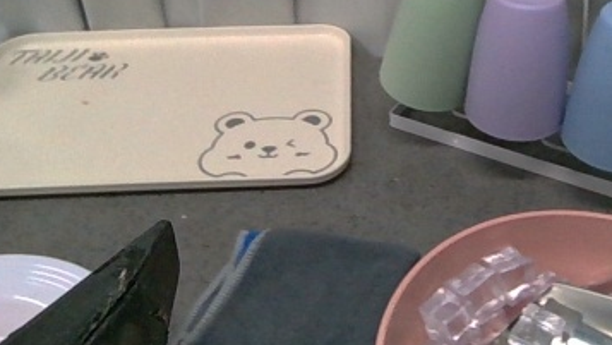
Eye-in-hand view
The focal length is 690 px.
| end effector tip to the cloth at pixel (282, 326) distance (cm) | 35.1 |
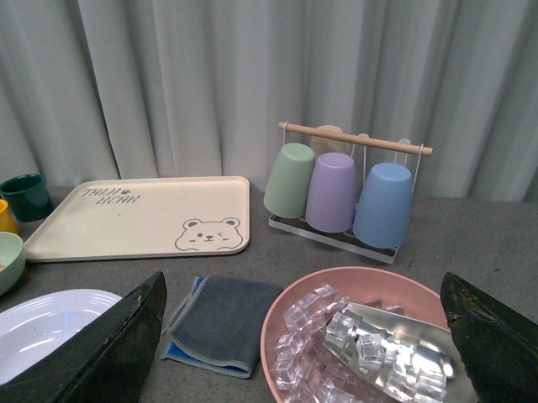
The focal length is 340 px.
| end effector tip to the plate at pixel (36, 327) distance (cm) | 44.3 |
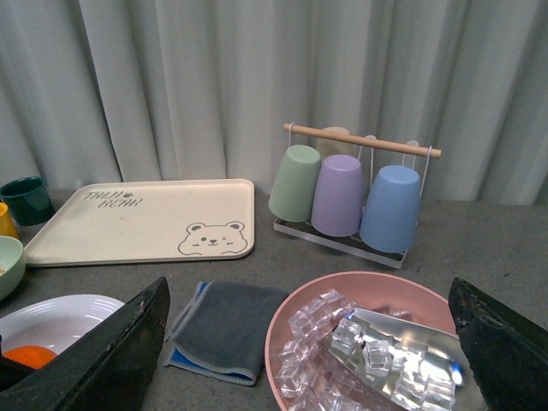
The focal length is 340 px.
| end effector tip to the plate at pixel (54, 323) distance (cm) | 43.8 |
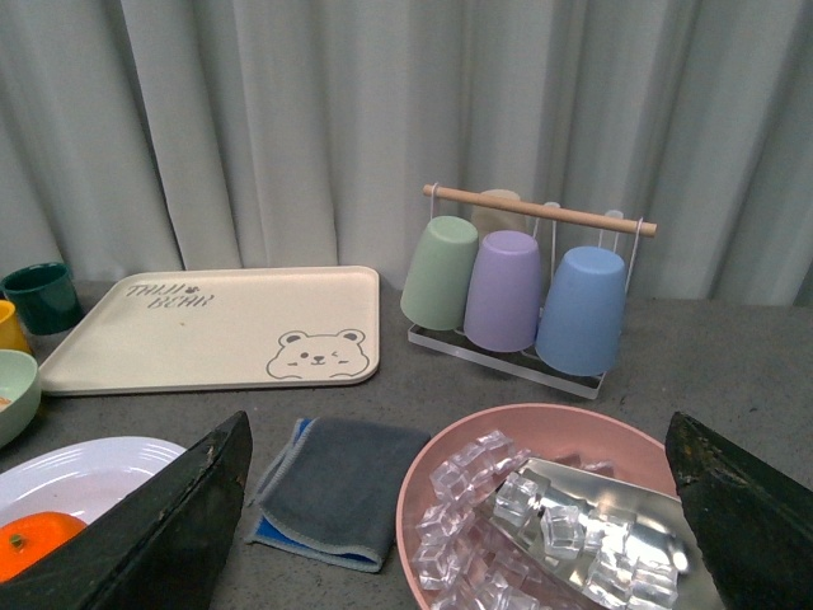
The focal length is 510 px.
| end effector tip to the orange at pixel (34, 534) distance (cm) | 36.8 |
